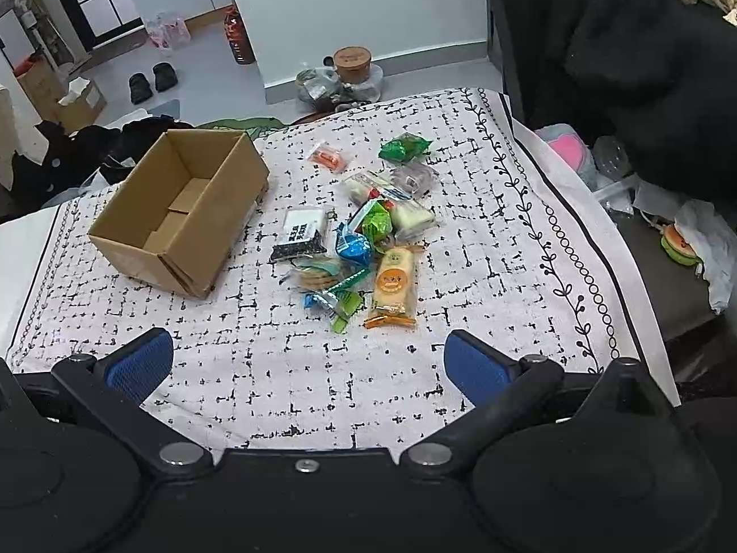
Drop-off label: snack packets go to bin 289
I'd like to know the width of the orange packet located at [393, 286]. In cm, please.
Answer:
about 4.1 cm
Which has the larger depth value, the black-and-white packet located at [302, 232] or the orange packet located at [393, 286]?
Answer:
the black-and-white packet
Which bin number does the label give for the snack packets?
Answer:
Bin 289
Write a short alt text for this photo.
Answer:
A robot gripper faces a cloth-covered table holding wrapped snacks and an open box.
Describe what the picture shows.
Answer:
A pile of small packaged snacks sits beside an open cardboard box on a white cloth with black markings, with black gripper parts with blue pads in the foreground.
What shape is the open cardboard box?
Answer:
The cardboard box is rectangular.
